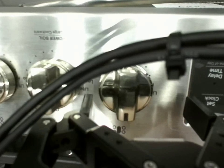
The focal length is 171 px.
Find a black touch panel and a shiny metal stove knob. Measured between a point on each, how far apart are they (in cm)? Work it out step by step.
Black touch panel: at (217, 79), depth ≈ 16.2 cm
Shiny metal stove knob: at (127, 90), depth ≈ 14.3 cm
Gap in the image plane ≈ 8.8 cm
Depth gap = 16.2 - 14.3 = 1.9 cm
Straight-line distance = √(gap in the image plane² + depth gap²) = √(8.8² + 1.9²) = 9.0 cm
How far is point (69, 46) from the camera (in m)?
0.167
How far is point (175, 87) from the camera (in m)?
0.168
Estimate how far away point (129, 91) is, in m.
0.143
